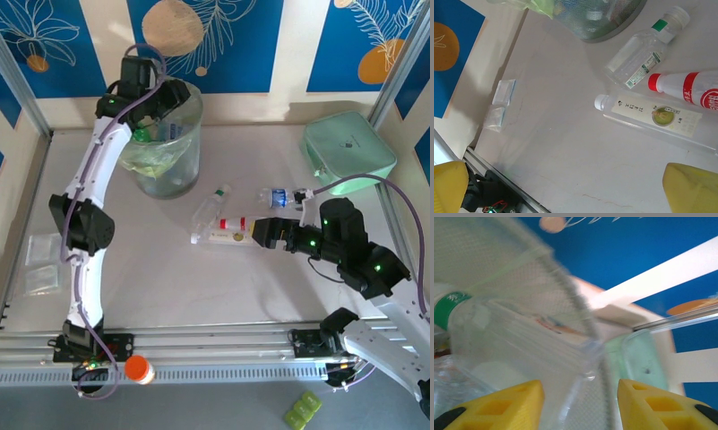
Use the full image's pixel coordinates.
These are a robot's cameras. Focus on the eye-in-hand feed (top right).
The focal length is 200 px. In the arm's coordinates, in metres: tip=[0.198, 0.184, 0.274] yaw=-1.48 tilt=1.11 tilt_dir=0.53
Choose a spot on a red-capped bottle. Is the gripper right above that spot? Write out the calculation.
Red-capped bottle: at (693, 87)
Spot straight below the gripper: (690, 193)
Gap right in the image ≈ 0.046 m
Gap up in the image ≈ 0.127 m
Image right, in the arm's axes = (cos(yaw), sin(yaw)) = (cos(-1.48), sin(-1.48)) = (0.091, -0.996)
Image up, in the arm's axes = (-sin(yaw), cos(yaw)) = (0.996, 0.091)
Move = gap right × image right + gap up × image up = 0.046 × (0.091, -0.996) + 0.127 × (0.996, 0.091) = (0.131, -0.034) m
Target = tip + move = (0.198, 0.184) + (0.131, -0.034) = (0.329, 0.150) m
Distance to move = √(0.131² + (-0.034)²) = 0.135 m
Lined up (within 0.02 m)? 0.135 ≥ 0.02, so no
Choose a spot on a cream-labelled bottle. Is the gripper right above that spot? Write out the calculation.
Cream-labelled bottle: at (655, 118)
Spot straight below the gripper: (690, 193)
Gap right in the image ≈ -0.008 m
Gap up in the image ≈ 0.093 m
Image right, in the arm's axes = (cos(yaw), sin(yaw)) = (cos(-1.48), sin(-1.48)) = (0.091, -0.996)
Image up, in the arm's axes = (-sin(yaw), cos(yaw)) = (0.996, 0.091)
Move = gap right × image right + gap up × image up = -0.008 × (0.091, -0.996) + 0.093 × (0.996, 0.091) = (0.092, 0.016) m
Target = tip + move = (0.198, 0.184) + (0.092, 0.016) = (0.290, 0.200) m
Distance to move = √(0.092² + 0.016²) = 0.093 m
Lined up (within 0.02 m)? 0.093 ≥ 0.02, so no
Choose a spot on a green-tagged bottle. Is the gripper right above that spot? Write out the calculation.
Green-tagged bottle: at (644, 54)
Spot straight below the gripper: (690, 193)
Gap right in the image ≈ -0.006 m
Gap up in the image ≈ 0.212 m
Image right, in the arm's axes = (cos(yaw), sin(yaw)) = (cos(-1.48), sin(-1.48)) = (0.091, -0.996)
Image up, in the arm's axes = (-sin(yaw), cos(yaw)) = (0.996, 0.091)
Move = gap right × image right + gap up × image up = -0.006 × (0.091, -0.996) + 0.212 × (0.996, 0.091) = (0.211, 0.025) m
Target = tip + move = (0.198, 0.184) + (0.211, 0.025) = (0.409, 0.209) m
Distance to move = √(0.211² + 0.025²) = 0.212 m
Lined up (within 0.02 m)? 0.212 ≥ 0.02, so no
